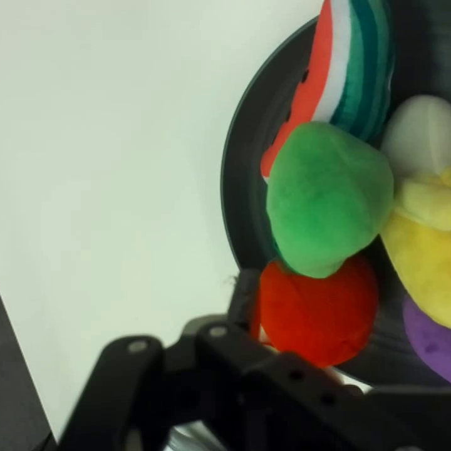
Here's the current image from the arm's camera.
The green pear sits 0.203 m from the camera.
The green pear is roughly 0.059 m across.
